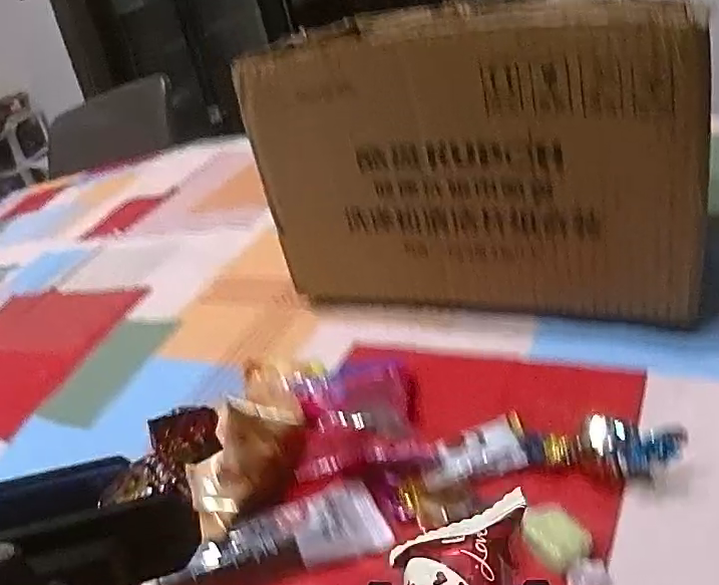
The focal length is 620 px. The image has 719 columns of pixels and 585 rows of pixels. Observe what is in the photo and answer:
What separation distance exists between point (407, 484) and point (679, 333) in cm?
15.9

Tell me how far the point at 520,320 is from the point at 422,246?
6.5cm

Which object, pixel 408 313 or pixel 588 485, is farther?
pixel 408 313

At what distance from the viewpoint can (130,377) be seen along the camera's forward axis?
15.08 inches

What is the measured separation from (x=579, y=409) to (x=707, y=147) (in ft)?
0.43

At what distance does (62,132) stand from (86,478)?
1139 mm

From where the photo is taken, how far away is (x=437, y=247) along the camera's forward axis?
31.8cm

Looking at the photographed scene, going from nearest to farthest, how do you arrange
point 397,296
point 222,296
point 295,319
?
point 397,296
point 295,319
point 222,296

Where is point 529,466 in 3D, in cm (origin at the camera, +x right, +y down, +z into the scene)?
(6.9, 7.0, 23.7)

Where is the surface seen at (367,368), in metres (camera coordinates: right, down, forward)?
(0.004, 0.036, 0.294)

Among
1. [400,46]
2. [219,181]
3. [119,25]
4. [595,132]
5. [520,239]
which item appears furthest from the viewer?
[119,25]

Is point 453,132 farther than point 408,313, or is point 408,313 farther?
point 408,313

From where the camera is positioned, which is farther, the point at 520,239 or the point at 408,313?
the point at 408,313

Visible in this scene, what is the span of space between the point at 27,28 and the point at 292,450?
234.3 cm

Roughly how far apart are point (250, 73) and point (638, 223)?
20.5 cm

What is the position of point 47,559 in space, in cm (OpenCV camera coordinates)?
(-6.3, 4.7, 10.2)

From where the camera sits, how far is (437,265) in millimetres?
326

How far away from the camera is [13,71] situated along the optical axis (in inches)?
81.92

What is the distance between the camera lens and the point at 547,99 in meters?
0.25

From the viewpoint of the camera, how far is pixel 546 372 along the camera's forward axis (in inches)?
11.11

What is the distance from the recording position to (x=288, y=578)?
0.732ft

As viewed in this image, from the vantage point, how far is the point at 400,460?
238 millimetres

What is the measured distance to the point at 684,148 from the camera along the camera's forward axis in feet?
0.75
